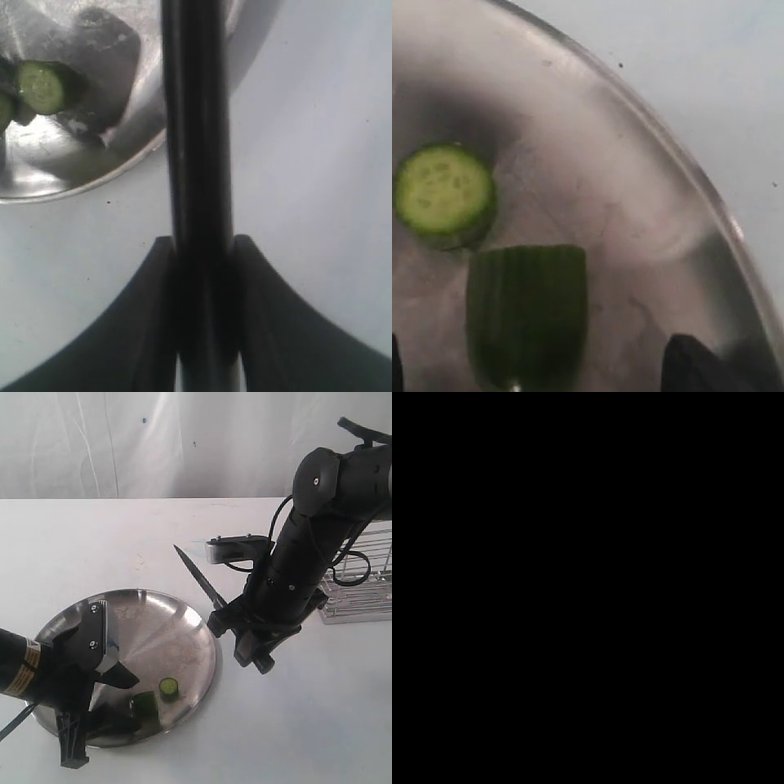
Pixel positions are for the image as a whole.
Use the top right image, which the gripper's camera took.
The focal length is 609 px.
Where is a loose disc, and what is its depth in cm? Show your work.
Pixel: (443, 192)
Edge pixels: (407, 156), (485, 234)
Size in the image = √((485 - 407)² + (234 - 156)²) = 110 px
Physical size ≈ 2.5 cm
Distance = focal length · physical size / size in the image = 609 · 2.5 / 110 = 13.8 cm
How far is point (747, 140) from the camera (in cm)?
14.9
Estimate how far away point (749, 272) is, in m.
0.134
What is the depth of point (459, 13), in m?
0.170
